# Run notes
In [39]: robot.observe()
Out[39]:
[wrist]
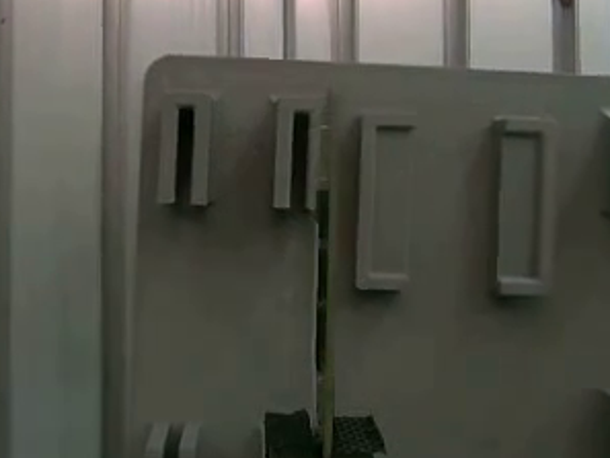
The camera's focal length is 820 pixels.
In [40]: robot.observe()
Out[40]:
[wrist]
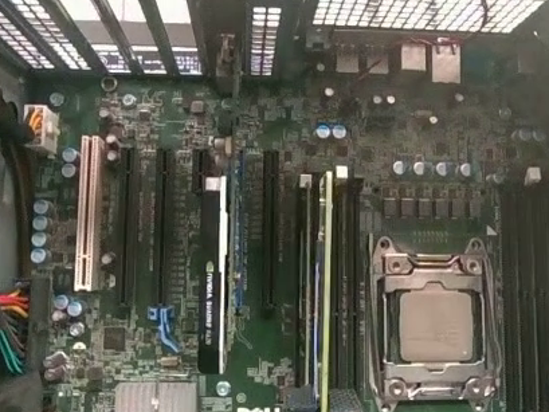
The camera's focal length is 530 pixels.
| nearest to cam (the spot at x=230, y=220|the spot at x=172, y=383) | the spot at x=230, y=220 |
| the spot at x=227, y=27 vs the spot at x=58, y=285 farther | the spot at x=58, y=285 |
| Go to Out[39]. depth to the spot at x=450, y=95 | 27.7 centimetres |
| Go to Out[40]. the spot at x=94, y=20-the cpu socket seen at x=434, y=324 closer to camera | the spot at x=94, y=20 |
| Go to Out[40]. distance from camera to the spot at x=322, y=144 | 31.8 centimetres |
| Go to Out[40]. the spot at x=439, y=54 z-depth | 29.8 centimetres |
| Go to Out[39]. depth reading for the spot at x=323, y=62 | 27.3 centimetres |
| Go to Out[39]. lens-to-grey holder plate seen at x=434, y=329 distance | 28.4 centimetres |
